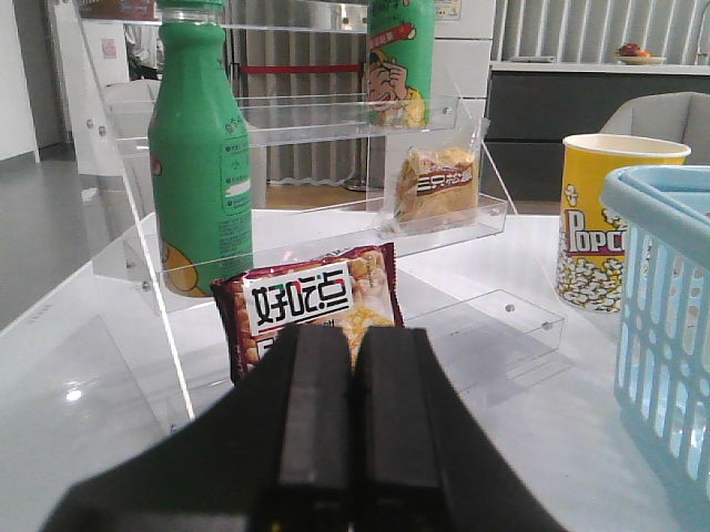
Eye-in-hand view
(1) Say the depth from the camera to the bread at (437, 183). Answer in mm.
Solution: Approximately 481 mm.
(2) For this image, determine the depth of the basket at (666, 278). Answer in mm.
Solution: Approximately 336 mm.
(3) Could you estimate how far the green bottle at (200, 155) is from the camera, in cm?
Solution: Approximately 35.0 cm.
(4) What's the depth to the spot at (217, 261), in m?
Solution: Approximately 0.372 m.
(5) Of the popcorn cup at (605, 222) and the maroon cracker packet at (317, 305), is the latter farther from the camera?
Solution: No.
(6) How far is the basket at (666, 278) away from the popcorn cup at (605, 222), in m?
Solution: Approximately 0.233 m.
